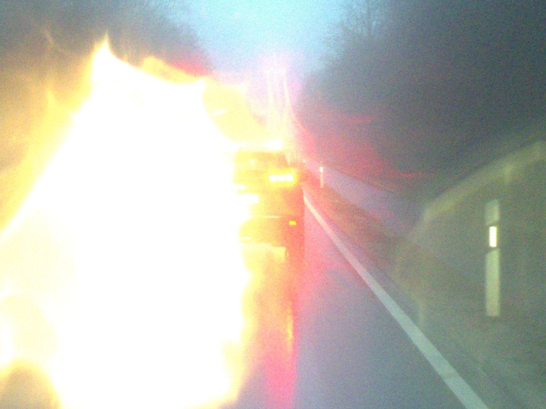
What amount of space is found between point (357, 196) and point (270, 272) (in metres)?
1.48

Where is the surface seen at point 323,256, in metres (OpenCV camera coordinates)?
(0.64, 0.66, 20.98)

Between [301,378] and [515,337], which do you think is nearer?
[515,337]

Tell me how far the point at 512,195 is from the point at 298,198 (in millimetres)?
6210

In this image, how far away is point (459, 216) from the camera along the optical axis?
49.5 ft

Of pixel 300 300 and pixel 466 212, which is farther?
pixel 300 300

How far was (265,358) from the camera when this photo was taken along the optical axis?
20887 mm

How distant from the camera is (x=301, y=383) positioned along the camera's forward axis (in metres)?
20.9

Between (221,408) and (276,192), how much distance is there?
9.11 feet

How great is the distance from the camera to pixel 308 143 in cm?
2102

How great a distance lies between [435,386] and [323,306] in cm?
1012

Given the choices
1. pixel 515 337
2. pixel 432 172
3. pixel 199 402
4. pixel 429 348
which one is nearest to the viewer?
pixel 429 348

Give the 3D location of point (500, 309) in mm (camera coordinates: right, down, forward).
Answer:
(2068, 948, 14993)

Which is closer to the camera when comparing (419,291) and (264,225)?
(419,291)

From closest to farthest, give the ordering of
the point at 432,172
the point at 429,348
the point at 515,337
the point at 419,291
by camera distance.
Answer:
the point at 429,348
the point at 515,337
the point at 432,172
the point at 419,291

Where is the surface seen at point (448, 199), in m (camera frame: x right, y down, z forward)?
(1.60, -0.04, 15.06)

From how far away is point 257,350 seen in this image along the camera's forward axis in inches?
825

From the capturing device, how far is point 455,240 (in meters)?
15.0

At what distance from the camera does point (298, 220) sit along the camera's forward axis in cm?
2094

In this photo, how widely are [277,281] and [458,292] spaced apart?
11.6 feet

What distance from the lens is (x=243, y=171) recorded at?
2082 centimetres

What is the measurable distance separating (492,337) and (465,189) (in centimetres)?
177

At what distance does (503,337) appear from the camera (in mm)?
14033
